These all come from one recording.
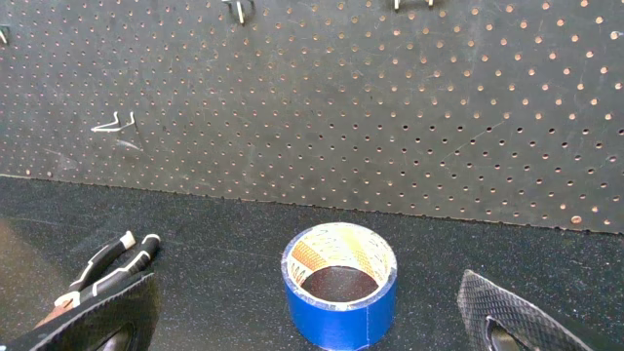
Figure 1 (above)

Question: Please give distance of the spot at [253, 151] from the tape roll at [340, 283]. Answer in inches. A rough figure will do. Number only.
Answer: 8

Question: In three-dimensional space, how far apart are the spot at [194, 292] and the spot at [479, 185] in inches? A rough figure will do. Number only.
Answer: 12

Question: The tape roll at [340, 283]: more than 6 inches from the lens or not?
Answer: Yes

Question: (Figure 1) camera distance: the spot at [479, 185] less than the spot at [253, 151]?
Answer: Yes

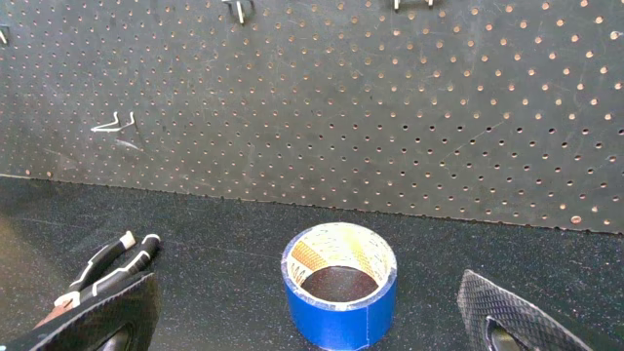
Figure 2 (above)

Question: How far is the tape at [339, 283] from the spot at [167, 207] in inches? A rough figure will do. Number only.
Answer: 10

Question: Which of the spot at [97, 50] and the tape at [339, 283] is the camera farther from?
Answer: spot at [97, 50]

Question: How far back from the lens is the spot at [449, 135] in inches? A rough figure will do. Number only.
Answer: 13

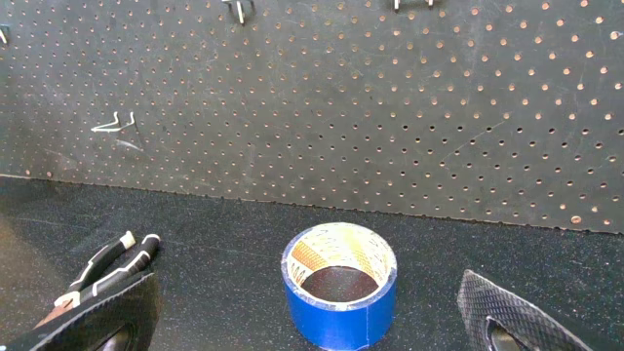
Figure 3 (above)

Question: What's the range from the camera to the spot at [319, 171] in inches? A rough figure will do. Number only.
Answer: 15

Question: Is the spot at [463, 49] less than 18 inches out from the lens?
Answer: Yes

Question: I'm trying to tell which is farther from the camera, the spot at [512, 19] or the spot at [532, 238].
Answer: spot at [532, 238]

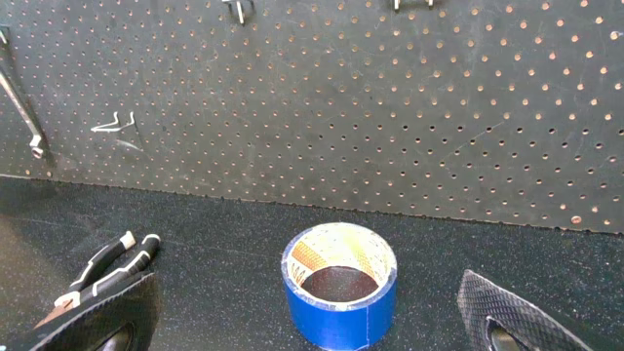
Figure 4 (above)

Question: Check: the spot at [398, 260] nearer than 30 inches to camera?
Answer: Yes

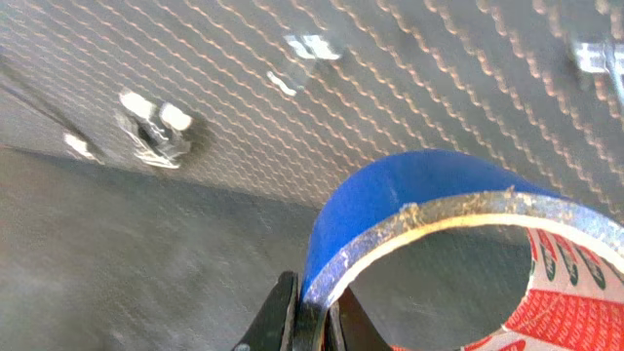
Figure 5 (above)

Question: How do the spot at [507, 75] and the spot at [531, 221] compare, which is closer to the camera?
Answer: spot at [531, 221]

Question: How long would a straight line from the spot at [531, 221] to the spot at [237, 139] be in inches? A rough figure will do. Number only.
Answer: 12

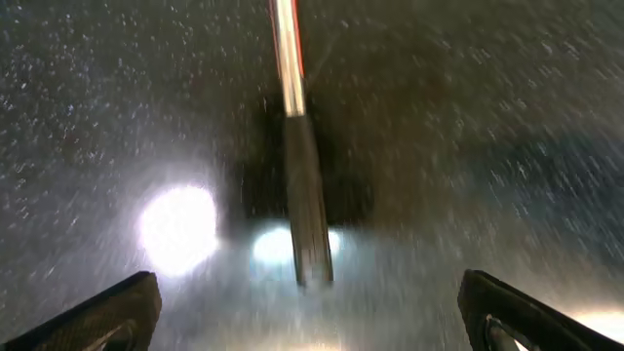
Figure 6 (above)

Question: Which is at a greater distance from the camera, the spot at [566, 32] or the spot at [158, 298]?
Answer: spot at [566, 32]

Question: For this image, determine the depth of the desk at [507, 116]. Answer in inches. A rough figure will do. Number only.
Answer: 6

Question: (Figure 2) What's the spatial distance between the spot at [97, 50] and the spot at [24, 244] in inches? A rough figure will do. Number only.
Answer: 10

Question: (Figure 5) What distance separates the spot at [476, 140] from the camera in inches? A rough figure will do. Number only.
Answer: 10

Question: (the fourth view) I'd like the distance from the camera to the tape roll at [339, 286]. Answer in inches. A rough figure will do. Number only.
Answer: 11

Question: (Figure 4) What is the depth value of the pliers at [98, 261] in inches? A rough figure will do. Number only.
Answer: 13

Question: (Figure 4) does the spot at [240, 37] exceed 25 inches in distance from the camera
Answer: No

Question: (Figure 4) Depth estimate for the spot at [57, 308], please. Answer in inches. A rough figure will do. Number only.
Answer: 11

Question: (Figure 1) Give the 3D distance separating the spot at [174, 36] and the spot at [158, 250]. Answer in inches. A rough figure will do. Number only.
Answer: 10

